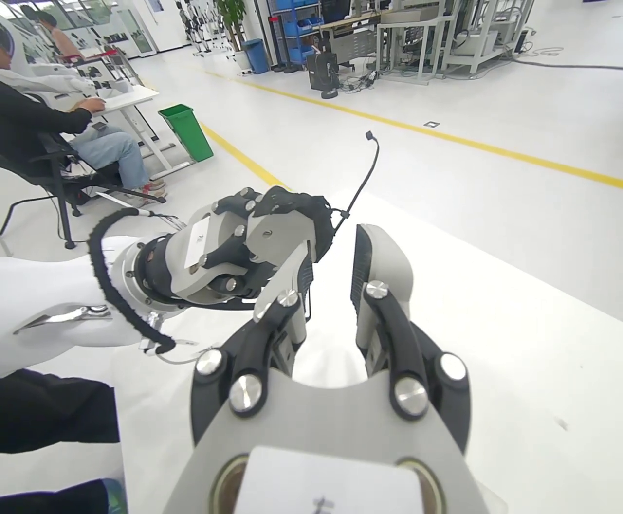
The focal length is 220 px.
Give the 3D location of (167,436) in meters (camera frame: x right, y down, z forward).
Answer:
(-0.211, 0.255, 0.282)

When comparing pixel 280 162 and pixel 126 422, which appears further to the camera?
pixel 280 162

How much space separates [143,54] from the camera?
483.0 cm

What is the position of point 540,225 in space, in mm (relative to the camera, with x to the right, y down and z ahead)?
(1213, -88, 1255)

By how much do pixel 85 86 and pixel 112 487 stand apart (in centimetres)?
277.5

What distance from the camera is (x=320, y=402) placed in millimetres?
55

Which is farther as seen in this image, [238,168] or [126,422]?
[238,168]

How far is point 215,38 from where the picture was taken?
5036mm

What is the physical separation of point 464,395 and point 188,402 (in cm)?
38.7

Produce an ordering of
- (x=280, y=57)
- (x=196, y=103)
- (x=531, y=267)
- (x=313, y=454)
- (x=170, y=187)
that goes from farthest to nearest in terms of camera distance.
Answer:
1. (x=280, y=57)
2. (x=196, y=103)
3. (x=170, y=187)
4. (x=531, y=267)
5. (x=313, y=454)

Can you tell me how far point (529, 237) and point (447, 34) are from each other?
3.230 m

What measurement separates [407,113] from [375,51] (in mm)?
1798

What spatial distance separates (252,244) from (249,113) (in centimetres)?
359.3

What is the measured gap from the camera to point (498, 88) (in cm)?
255.7

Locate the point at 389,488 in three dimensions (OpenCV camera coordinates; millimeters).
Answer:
(11, 47, 41)

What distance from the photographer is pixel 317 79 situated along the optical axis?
3212 millimetres

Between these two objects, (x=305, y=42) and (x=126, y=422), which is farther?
(x=305, y=42)

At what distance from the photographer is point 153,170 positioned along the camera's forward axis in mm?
2204

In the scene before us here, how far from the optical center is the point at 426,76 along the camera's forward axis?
10.023 ft

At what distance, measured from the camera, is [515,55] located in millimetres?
3175

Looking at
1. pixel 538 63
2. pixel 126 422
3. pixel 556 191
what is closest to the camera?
pixel 126 422

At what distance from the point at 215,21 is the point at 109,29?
81.37 inches

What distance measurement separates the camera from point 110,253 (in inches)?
7.59
